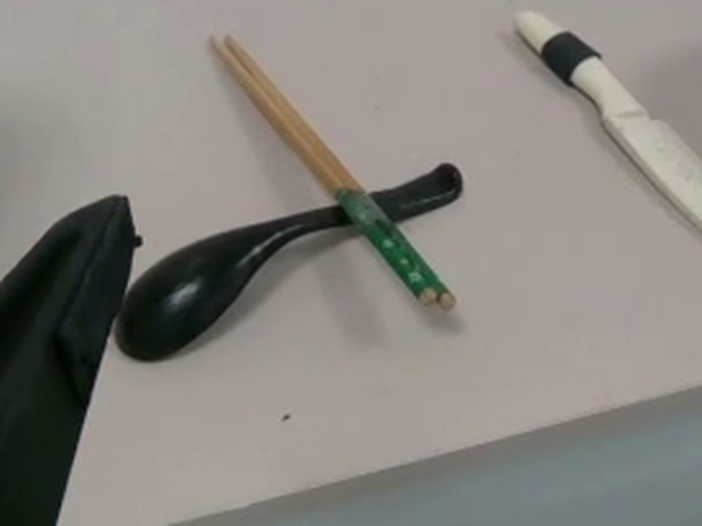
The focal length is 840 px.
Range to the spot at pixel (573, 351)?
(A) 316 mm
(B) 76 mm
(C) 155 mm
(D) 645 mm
A
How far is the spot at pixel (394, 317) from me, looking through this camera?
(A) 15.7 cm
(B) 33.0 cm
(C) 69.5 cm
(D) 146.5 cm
B
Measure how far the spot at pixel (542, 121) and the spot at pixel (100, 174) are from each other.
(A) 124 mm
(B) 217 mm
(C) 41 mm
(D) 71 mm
B
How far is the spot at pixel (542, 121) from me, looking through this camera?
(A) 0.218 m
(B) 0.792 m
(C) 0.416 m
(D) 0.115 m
C
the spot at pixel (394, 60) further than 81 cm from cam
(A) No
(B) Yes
A
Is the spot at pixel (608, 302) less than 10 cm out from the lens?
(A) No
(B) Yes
A
